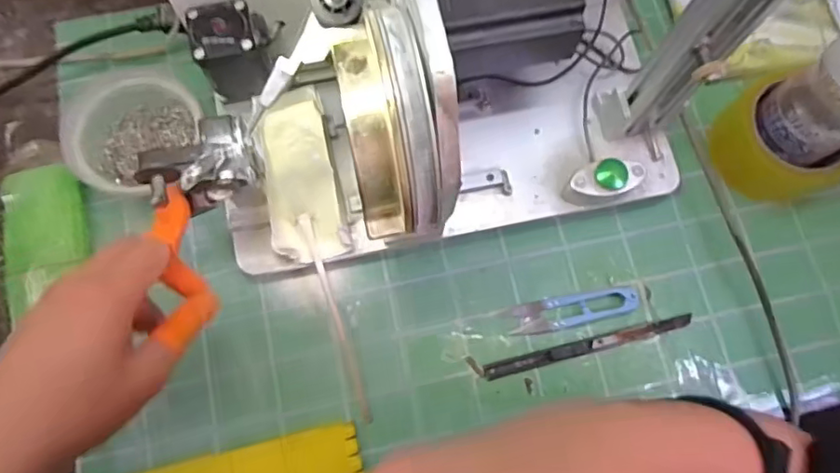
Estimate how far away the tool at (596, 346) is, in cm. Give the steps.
Edge pixels: (481, 374), (692, 318)
Real size across the view ≈ 16.5 cm
Size in pixels = √((692 - 481)² + (374 - 318)²) = 218 px
Focal length ≈ 570 px
Depth = focal length × real size / size in pixels = 570 × 16.5 / 218 = 43.1 cm
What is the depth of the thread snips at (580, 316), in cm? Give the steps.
Edge pixels: (502, 316), (638, 291)
Real size across the view ≈ 10.6 cm
Size in pixels = √((638 - 502)² + (316 - 291)²) = 138 px
Depth = focal length × real size / size in pixels = 570 × 10.6 / 138 = 43.8 cm
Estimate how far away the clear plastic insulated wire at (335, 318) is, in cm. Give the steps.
Edge pixels: (301, 214), (369, 422)
Real size across the view ≈ 16.1 cm
Size in pixels = √((369 - 301)² + (422 - 214)²) = 219 px
Depth = focal length × real size / size in pixels = 570 × 16.1 / 219 = 41.9 cm
